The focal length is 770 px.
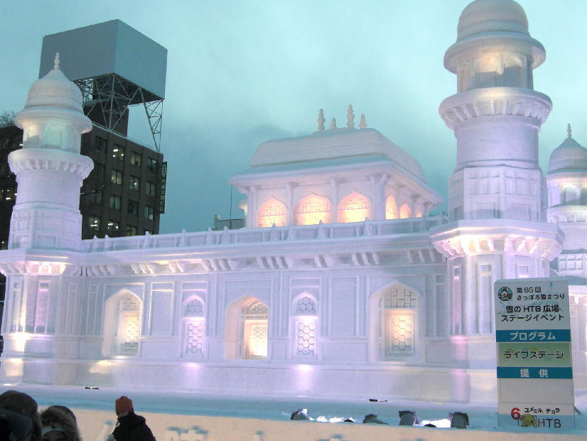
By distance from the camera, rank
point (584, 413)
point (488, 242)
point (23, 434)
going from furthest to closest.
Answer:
point (488, 242) > point (584, 413) > point (23, 434)

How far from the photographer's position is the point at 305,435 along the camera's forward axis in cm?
1158

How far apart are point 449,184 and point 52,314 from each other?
1644 centimetres

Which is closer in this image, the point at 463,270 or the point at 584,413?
the point at 584,413

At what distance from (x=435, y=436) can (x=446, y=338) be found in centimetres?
1402

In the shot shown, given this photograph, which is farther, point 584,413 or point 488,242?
point 488,242

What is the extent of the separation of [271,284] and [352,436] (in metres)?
16.8

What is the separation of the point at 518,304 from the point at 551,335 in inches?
27.8

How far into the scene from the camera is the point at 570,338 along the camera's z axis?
1209cm

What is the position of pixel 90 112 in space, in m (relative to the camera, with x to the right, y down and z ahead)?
(-17.28, -9.17, 65.21)

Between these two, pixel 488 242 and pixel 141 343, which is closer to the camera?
pixel 488 242

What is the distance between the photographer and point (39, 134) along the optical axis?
3089cm

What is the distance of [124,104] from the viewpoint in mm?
68666

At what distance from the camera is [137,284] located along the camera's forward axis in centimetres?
3074

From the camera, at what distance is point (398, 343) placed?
26.0m

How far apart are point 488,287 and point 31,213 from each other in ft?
59.0

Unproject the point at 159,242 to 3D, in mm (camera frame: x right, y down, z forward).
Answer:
(-5346, 892, 30625)

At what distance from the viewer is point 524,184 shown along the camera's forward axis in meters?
23.1

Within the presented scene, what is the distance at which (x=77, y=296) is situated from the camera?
3148 centimetres

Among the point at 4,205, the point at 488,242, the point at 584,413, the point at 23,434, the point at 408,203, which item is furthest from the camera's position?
the point at 4,205

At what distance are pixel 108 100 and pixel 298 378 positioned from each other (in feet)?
146

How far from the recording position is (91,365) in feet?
101

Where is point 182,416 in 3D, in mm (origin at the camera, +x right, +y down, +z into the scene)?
(-1822, 3229, 12707)
